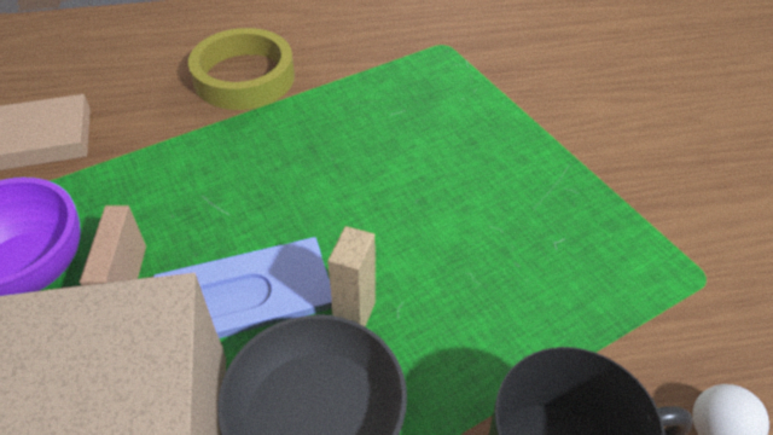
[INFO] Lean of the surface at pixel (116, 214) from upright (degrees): 90
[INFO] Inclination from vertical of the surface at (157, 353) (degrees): 90
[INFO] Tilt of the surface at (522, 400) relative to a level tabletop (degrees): 86
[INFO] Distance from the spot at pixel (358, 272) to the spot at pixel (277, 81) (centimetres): 27.2
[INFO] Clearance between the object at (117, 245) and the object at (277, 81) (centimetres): 16.5
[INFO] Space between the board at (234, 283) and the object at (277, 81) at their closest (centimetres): 17.2
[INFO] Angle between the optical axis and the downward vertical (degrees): 41
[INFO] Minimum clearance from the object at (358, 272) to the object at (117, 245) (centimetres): 14.3
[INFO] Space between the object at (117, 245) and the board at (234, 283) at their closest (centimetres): 1.4
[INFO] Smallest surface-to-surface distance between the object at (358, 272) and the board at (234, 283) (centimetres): 0.5
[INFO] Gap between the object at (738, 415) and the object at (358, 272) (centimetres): 21.0
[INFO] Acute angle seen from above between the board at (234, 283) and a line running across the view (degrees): 18
